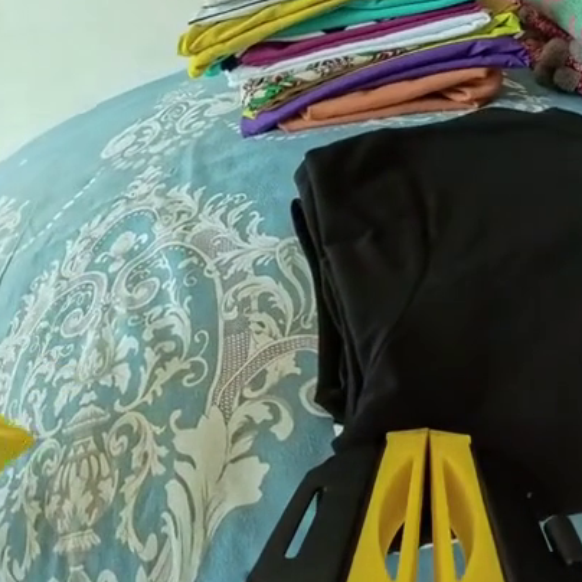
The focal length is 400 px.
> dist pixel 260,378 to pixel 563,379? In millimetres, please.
177
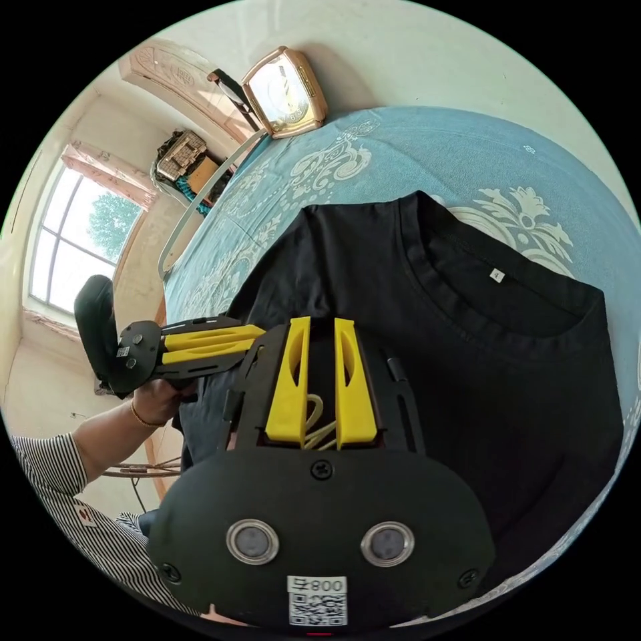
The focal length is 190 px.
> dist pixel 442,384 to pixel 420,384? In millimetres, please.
18
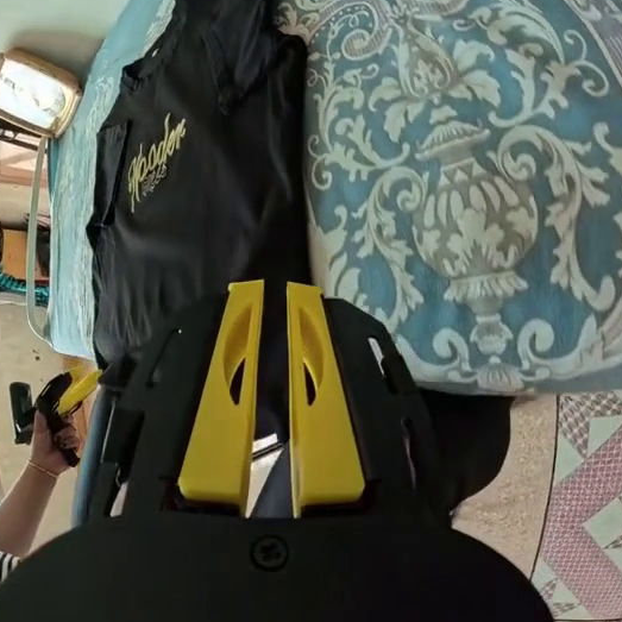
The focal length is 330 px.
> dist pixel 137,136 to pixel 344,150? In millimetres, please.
451
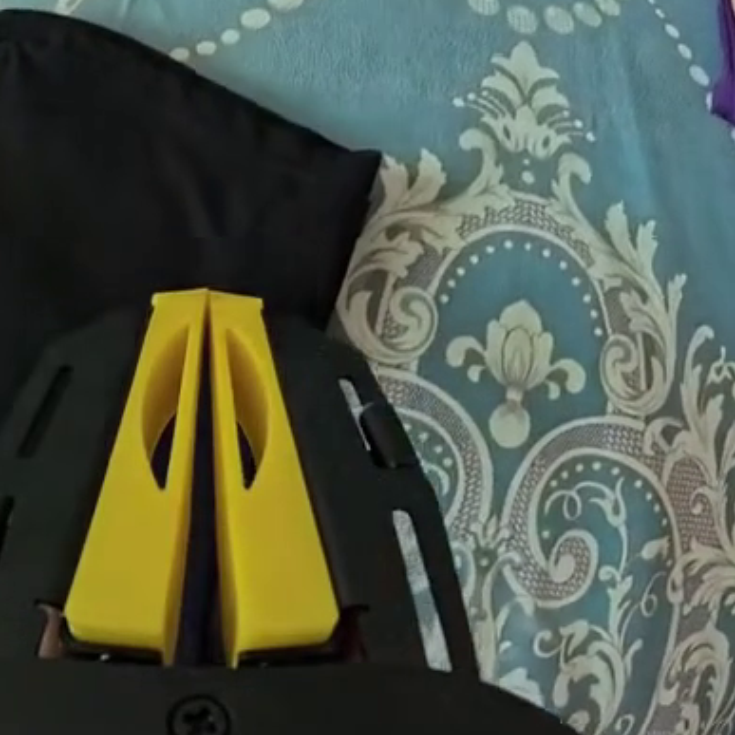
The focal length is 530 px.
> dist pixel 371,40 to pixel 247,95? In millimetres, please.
72
